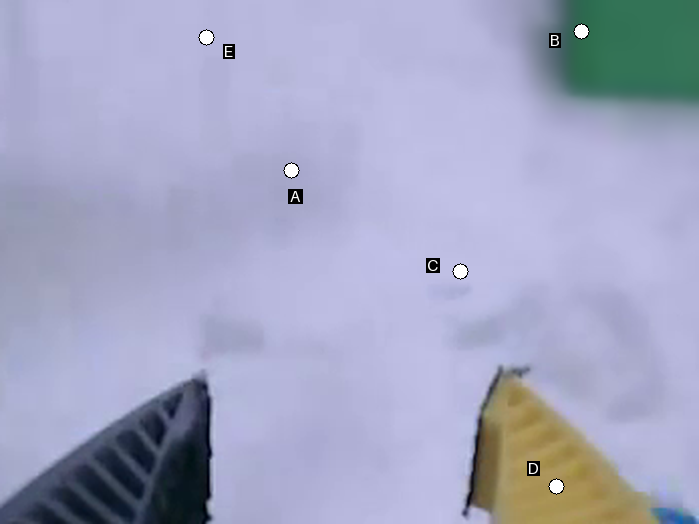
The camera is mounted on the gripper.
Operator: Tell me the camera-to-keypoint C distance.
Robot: 7.3 inches.
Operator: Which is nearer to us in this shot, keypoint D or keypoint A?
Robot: Keypoint D.
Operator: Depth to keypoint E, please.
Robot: 7.0 inches.
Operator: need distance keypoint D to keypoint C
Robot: 3.2 inches.
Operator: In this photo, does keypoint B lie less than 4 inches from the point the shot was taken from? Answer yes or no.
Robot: No.
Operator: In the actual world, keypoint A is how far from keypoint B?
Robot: 2.3 inches.
